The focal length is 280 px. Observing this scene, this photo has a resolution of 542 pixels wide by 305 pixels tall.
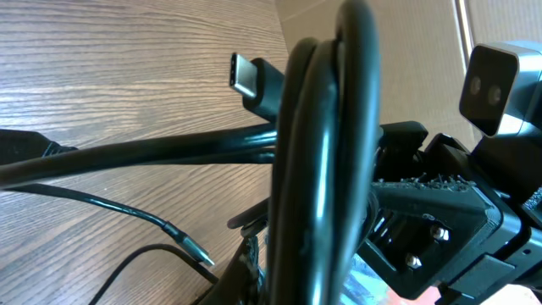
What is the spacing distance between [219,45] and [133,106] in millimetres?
258

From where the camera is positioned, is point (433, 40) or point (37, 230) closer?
point (37, 230)

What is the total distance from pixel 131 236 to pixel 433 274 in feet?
1.252

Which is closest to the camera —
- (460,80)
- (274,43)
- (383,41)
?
(460,80)

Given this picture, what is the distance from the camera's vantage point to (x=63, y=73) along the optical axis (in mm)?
348

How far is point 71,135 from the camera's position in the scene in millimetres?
346

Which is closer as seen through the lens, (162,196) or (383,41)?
(162,196)

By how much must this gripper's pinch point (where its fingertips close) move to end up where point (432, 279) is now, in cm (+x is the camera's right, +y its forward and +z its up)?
(8.0, 3.8, -2.8)

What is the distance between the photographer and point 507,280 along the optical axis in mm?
131

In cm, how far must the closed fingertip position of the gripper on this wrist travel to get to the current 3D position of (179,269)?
40.6

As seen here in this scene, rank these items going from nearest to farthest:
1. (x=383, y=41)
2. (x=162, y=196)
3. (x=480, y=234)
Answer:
(x=480, y=234)
(x=162, y=196)
(x=383, y=41)

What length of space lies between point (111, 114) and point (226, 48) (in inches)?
12.21

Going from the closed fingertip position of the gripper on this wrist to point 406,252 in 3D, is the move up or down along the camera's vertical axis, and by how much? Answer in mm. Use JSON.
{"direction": "down", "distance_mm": 19}

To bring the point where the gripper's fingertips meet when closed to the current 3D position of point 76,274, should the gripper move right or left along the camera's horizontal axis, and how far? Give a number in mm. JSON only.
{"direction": "left", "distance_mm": 235}

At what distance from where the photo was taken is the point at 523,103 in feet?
0.412

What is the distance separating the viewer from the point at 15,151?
299 millimetres

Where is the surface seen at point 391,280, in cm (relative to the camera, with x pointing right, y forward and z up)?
(6.4, 14.5, -6.7)

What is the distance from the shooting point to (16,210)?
0.967 feet

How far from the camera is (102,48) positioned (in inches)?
15.39

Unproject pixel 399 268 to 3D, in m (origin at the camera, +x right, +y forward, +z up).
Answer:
(0.067, 0.144, -0.061)

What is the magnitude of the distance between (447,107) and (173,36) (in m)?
0.626

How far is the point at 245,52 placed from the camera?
2.171ft

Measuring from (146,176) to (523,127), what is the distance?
0.427m

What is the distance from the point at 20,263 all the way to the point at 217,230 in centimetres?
28.0

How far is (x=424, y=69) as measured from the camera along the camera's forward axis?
657 mm

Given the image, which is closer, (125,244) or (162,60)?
(125,244)

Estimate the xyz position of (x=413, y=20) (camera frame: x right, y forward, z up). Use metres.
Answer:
(0.335, 0.643, 0.311)
